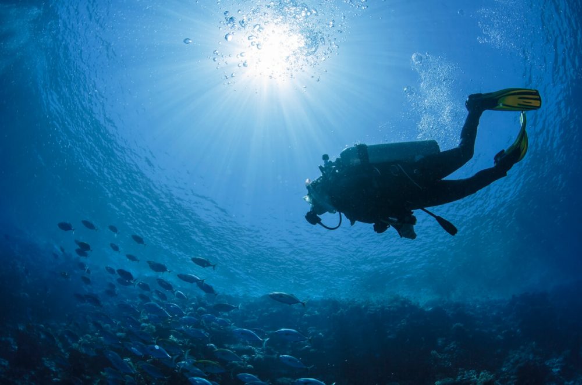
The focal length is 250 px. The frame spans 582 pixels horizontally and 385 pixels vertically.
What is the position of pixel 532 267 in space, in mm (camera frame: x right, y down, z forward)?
(32764, 10133, 34500)

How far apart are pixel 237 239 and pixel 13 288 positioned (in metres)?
16.3

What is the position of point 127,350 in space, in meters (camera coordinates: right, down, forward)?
(-6.78, 6.54, 10.54)

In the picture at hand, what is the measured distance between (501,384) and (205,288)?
1115 cm

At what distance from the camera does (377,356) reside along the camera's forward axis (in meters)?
10.8

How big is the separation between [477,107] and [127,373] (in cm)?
1225

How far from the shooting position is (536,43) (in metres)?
12.1

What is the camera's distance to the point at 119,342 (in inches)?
362

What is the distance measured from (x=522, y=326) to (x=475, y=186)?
64.1 ft

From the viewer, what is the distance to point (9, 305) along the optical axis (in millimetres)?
16547

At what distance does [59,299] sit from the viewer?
21.0 meters

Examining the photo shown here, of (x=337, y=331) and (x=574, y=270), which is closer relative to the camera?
(x=337, y=331)

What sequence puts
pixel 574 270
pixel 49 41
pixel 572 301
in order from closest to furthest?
pixel 49 41
pixel 572 301
pixel 574 270

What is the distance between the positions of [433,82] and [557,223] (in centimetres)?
2575

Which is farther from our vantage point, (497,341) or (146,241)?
(146,241)

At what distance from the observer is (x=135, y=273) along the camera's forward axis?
40062 mm

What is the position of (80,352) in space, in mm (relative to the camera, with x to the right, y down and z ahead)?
(-8140, 6203, 9852)

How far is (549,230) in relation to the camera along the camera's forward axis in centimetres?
2695

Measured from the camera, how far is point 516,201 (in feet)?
73.0

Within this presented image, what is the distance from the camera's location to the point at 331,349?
11273mm

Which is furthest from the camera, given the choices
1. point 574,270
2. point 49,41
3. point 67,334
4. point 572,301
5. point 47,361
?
point 574,270

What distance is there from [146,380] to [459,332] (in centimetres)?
1350

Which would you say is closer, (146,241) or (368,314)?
(368,314)
